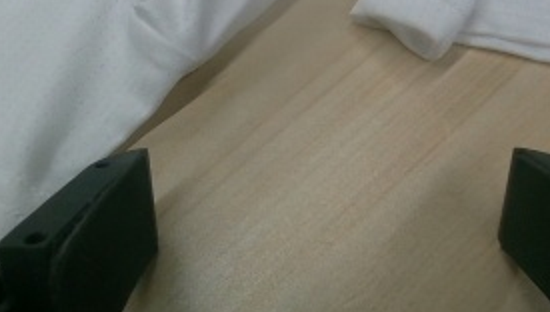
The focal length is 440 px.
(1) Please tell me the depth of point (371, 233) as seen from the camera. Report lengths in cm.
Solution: 10.3 cm.
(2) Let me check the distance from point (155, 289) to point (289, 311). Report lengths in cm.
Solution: Around 3.1 cm.
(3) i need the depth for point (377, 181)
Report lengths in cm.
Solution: Around 11.0 cm.
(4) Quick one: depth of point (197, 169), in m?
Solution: 0.113 m or so.
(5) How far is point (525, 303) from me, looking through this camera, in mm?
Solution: I'd say 95 mm.
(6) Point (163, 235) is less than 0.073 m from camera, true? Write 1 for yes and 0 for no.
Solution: 0
